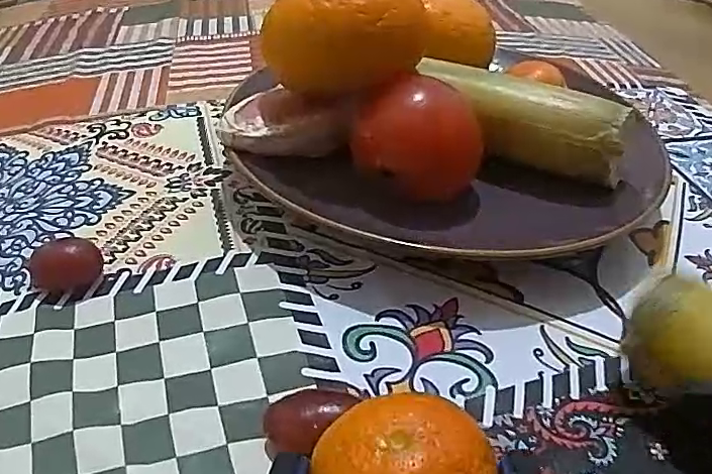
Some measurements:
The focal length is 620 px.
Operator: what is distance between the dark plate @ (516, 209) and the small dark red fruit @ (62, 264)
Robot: 171 mm
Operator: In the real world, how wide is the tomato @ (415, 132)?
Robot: 47 mm
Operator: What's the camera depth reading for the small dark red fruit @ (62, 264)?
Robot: 191 mm
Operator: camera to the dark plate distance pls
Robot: 239 mm
